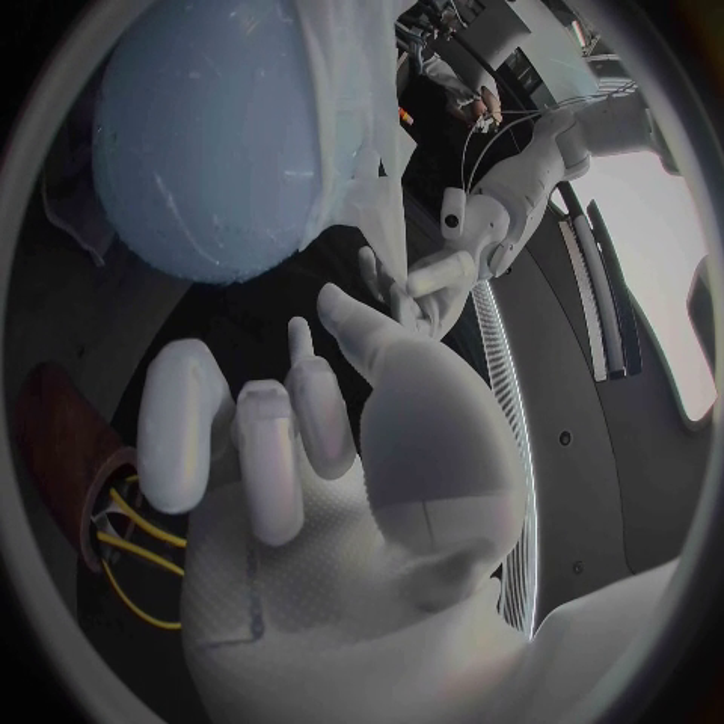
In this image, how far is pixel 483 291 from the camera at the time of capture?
5.601 ft

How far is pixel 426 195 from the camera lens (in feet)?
6.211

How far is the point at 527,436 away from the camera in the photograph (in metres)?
1.043

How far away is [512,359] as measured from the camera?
1296 mm

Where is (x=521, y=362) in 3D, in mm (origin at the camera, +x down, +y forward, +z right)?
(7, 1224, 1235)

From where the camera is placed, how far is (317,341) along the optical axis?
67.7cm

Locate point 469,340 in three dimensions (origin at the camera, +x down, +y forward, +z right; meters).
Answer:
(-0.132, 1.415, 0.875)

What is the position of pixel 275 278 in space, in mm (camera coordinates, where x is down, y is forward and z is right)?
(-240, 672, -292)

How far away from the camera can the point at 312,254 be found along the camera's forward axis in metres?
0.803

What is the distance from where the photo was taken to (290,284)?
69.9cm

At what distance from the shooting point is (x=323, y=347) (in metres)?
0.686

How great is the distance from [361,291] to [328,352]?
0.314m

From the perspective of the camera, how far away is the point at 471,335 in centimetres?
145.8
